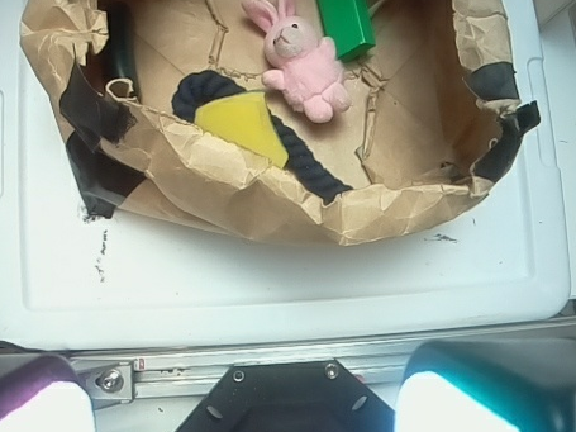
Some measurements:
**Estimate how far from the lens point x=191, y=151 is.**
18.8 cm

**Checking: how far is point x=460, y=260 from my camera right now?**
30.5 cm

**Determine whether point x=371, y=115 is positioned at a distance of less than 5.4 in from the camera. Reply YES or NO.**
NO

